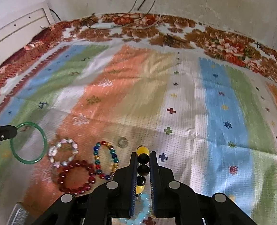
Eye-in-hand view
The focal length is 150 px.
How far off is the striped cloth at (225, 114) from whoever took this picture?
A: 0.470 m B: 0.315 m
B
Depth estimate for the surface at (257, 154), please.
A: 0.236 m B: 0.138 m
A
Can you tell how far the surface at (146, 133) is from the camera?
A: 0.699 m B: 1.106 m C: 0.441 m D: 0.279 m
D
